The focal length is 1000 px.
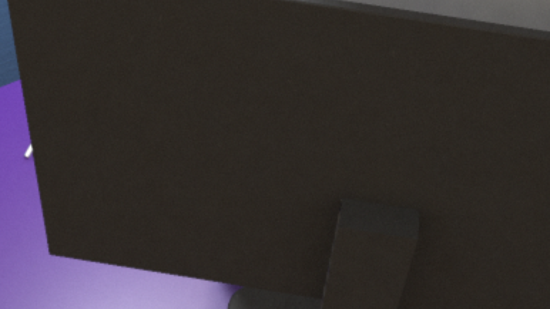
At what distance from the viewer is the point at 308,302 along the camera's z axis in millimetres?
967

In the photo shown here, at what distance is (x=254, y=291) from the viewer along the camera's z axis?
971 mm

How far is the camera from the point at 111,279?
98.0 centimetres

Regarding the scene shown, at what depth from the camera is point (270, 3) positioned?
1.907 feet

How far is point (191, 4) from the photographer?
0.59m

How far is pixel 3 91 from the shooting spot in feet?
3.69

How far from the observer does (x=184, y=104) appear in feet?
2.16
